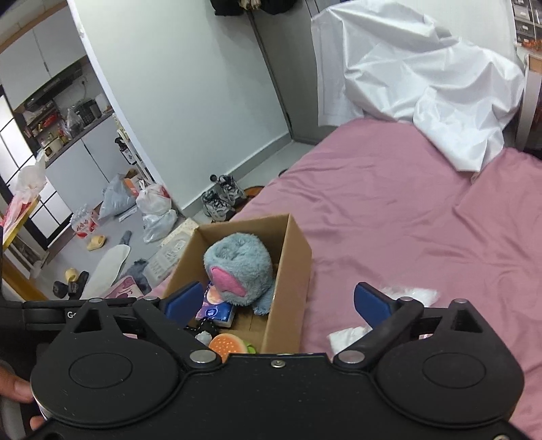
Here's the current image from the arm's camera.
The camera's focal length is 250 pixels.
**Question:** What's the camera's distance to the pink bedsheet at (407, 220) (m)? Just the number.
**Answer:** 0.349

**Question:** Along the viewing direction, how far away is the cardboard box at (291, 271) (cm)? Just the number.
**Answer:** 27.2

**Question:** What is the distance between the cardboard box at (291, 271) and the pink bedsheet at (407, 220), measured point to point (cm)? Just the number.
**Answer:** 20.4

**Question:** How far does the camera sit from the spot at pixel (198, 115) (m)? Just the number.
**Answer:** 1.244

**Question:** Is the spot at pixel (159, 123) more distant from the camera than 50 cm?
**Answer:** yep

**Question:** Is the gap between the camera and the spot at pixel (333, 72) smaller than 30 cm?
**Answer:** nope

